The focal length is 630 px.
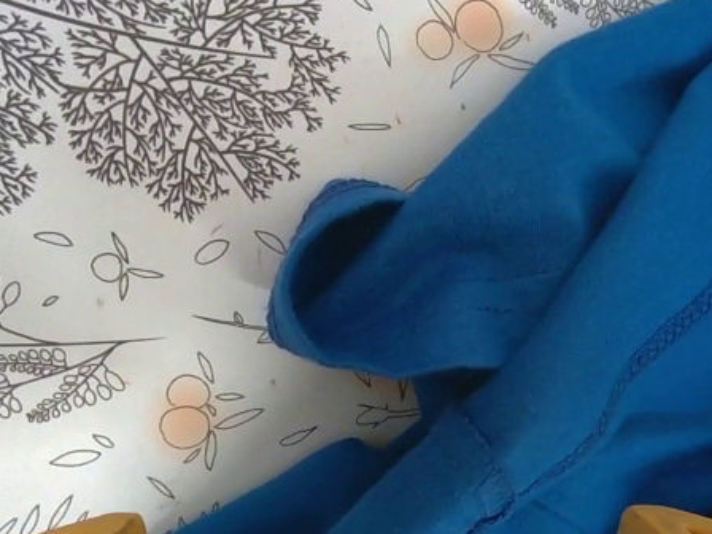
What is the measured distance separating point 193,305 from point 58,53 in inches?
2.07

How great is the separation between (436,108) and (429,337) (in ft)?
0.177

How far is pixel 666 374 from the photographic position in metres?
0.139

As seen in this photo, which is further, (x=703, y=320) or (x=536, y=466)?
(x=703, y=320)

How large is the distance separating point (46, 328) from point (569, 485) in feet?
0.378

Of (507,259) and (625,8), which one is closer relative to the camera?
(507,259)

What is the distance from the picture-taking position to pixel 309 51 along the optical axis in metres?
0.130

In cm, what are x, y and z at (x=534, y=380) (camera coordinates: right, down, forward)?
(3.3, 2.1, 11.2)

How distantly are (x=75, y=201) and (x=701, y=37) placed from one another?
0.137 meters

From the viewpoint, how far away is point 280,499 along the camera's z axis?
13.0cm

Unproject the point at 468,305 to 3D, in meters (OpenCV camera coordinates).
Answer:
(0.021, 0.007, 0.115)

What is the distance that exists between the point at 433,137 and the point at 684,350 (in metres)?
0.074

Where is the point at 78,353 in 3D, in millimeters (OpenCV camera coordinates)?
(-55, 17, 124)

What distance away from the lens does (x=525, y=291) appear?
0.117m

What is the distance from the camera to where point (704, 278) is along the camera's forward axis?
13.1 centimetres

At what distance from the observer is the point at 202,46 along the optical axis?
0.124 m

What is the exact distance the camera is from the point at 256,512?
129 mm

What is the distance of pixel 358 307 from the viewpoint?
0.117m

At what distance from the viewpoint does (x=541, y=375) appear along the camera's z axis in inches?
4.41

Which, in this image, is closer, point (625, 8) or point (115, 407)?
point (115, 407)

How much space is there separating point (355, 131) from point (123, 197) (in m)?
0.049
